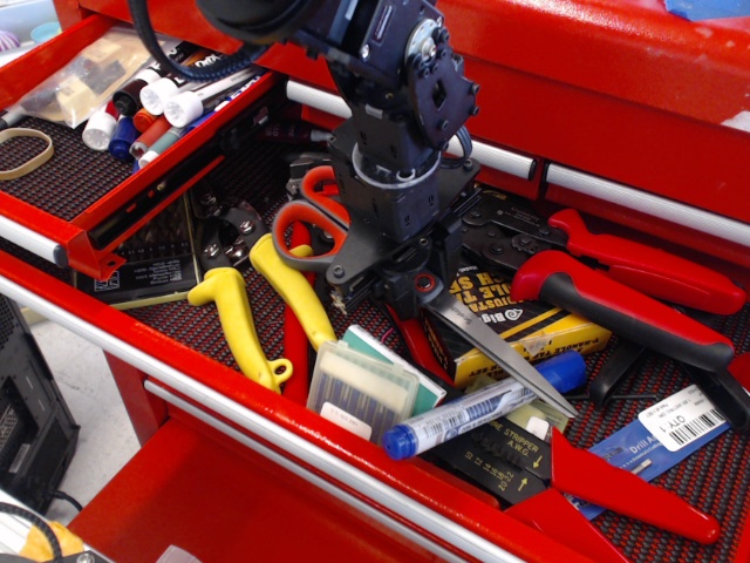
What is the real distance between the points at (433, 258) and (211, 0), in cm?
22.6
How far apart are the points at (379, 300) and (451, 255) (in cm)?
5.0
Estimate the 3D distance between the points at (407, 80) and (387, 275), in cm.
11.7
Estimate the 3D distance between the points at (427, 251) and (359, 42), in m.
0.180
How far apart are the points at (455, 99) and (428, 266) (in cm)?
13.5
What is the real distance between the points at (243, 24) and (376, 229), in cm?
17.0
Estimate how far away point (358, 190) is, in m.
0.338
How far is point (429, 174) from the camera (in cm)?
30.6
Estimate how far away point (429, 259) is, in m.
0.399
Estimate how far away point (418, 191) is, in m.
0.325
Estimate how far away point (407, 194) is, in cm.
31.9
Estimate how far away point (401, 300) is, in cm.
36.8
